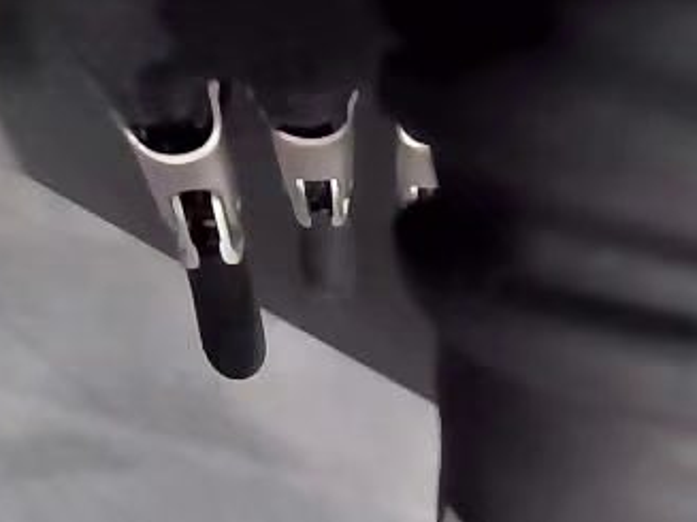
camera-to-surface at (608, 437) distance: 2.2 inches
the surface at (487, 493) depth value: 2.5 inches
measured depth of the surface at (446, 354): 2.6 inches
